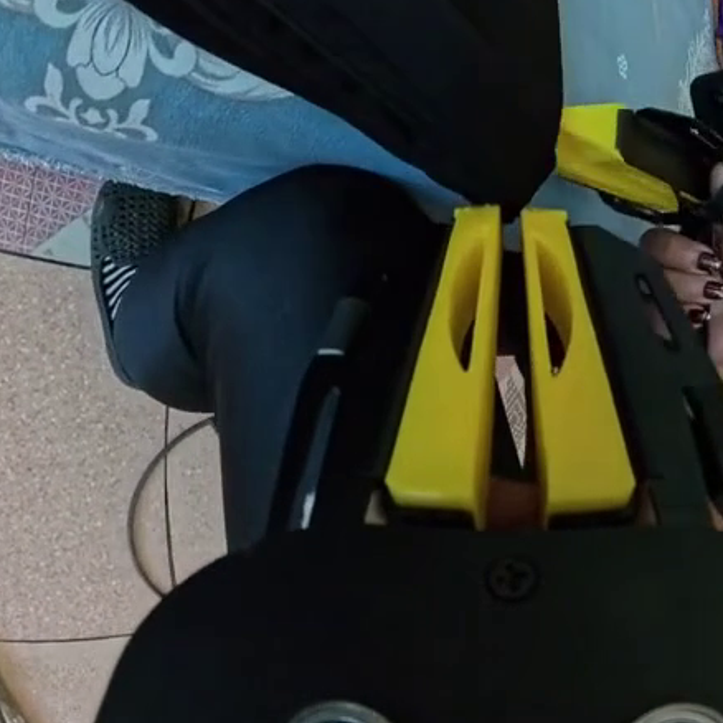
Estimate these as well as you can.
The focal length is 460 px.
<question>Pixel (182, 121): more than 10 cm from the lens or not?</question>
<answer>Yes.</answer>
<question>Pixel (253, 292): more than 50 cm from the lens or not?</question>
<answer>No.</answer>
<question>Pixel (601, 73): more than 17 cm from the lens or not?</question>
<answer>Yes.</answer>
